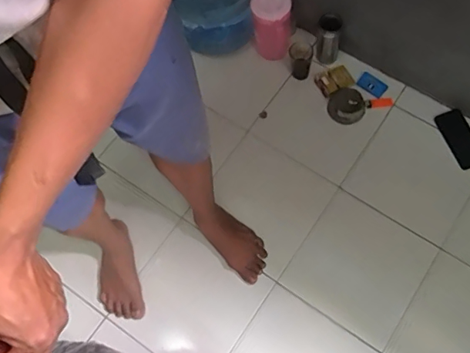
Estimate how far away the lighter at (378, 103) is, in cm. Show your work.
Endpoints: (366, 104), (394, 101)
True size ≈ 7.8 cm
Apparent size = sqrt((394 - 366)^2 + (104 - 101)^2) = 28 px
Focal length ≈ 470 px
Distance = focal length * true size / apparent size = 470 * 7.8 / 28 = 130.9 cm
